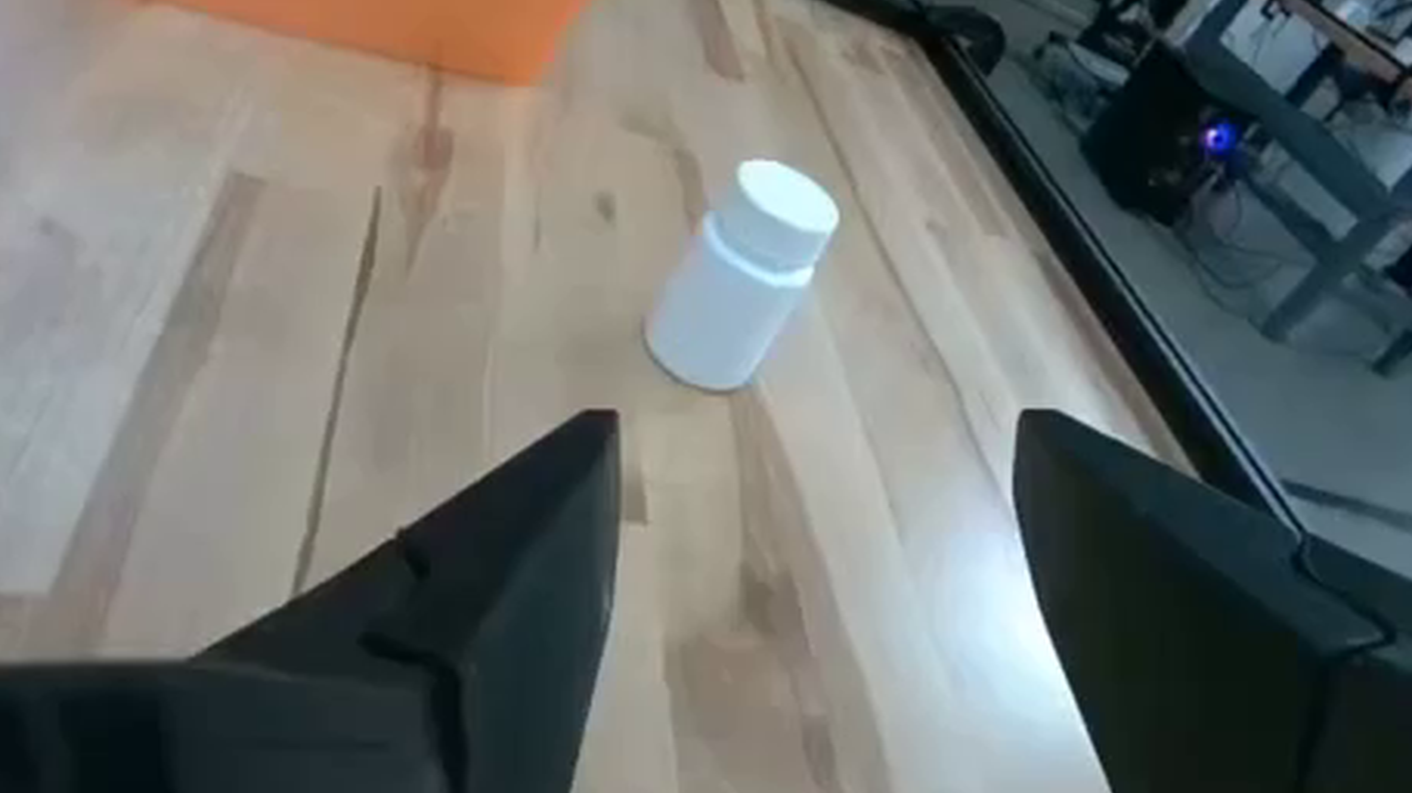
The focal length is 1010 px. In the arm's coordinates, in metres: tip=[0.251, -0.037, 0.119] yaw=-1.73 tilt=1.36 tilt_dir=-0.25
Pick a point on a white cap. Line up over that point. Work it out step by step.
White cap: pixel (775, 215)
Where the gripper would land: below the image
Offset right in the image ≈ 0.028 m
Offset up in the image ≈ 0.182 m
Image right, in the arm's axes = (cos(yaw), sin(yaw)) = (cos(-1.73), sin(-1.73)) = (-0.159, -0.987)
Image up, in the arm's axes = (-sin(yaw), cos(yaw)) = (0.987, -0.159)
Move = offset right × image right + offset up × image up = 0.028 × (-0.159, -0.987) + 0.182 × (0.987, -0.159) = (0.175, -0.057) m
Goal = tip + move = (0.251, -0.037) + (0.175, -0.057) = (0.426, -0.094) m
Distance to move = √(0.175² + (-0.057)²) = 0.184 m
Already lined up (within 0.02 m)? 0.184 ≥ 0.02, so no
